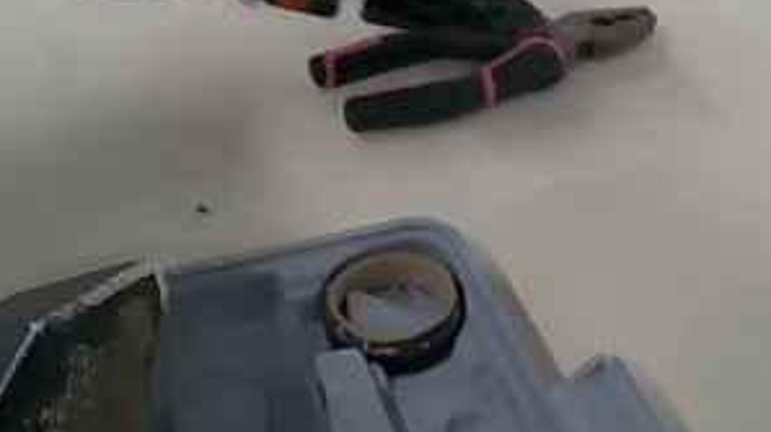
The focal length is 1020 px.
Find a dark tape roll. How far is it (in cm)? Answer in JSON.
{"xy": [399, 270], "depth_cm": 32.7}
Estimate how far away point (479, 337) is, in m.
0.302
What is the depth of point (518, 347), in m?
0.294
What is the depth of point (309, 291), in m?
0.321
